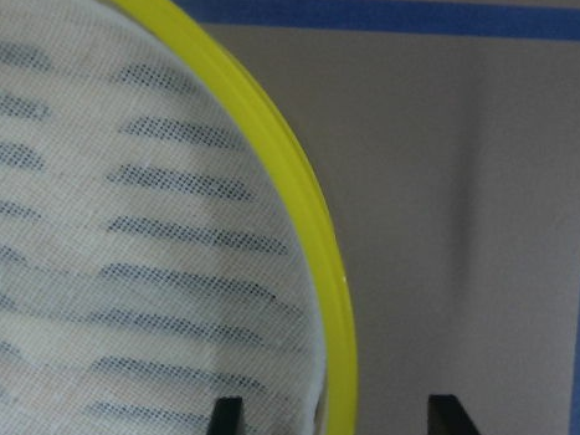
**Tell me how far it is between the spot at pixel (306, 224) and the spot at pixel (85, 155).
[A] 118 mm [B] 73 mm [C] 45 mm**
[B] 73 mm

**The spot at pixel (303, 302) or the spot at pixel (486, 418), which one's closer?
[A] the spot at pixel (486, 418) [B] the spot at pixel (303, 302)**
[B] the spot at pixel (303, 302)

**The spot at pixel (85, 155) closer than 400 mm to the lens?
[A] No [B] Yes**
[B] Yes

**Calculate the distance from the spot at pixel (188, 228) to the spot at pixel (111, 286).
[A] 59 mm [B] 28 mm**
[B] 28 mm

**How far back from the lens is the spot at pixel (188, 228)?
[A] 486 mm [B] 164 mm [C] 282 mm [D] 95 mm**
[B] 164 mm

